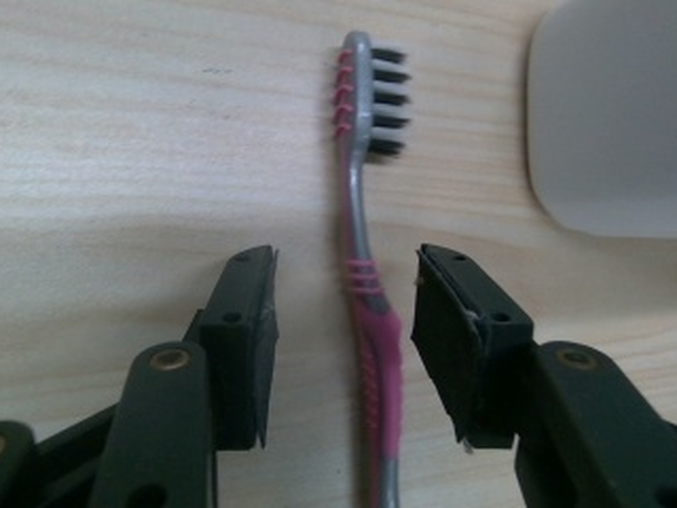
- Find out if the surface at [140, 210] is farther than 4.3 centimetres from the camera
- yes
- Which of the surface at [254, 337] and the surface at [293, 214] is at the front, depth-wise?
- the surface at [254, 337]
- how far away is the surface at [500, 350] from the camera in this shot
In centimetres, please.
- 7.4 centimetres
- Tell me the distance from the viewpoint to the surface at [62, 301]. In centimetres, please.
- 9.8 centimetres
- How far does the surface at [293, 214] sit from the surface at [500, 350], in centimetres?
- 6.1 centimetres
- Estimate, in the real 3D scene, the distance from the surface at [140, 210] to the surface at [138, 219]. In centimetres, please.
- 0.2 centimetres
